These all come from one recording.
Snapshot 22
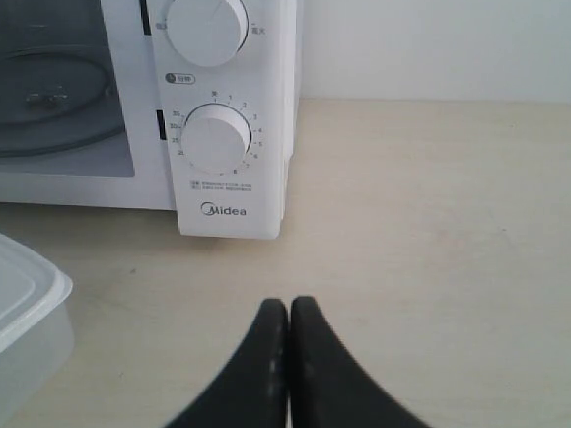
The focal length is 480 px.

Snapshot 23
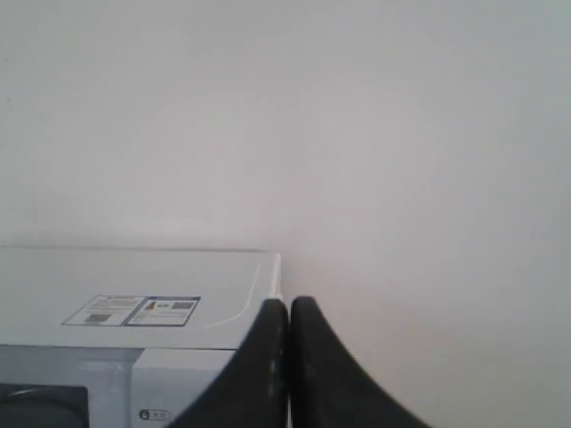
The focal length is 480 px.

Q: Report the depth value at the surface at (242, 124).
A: About 22.6 in
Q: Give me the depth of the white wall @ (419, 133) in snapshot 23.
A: About 22.5 in
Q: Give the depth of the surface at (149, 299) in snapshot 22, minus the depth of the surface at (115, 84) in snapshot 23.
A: -7.9 in
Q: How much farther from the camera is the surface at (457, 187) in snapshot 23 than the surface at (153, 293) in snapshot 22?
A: 8.4 in
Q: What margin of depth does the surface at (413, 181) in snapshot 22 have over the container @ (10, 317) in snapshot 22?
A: About 9.3 in
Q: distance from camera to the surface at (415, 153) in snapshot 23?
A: About 22.7 in
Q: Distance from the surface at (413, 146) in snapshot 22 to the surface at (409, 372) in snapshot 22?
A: About 12.7 in
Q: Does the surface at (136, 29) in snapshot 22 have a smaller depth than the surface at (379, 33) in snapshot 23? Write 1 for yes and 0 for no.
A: 1
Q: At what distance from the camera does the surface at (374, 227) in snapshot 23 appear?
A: About 23.8 in
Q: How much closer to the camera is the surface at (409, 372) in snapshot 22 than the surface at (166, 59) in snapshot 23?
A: 9.5 in
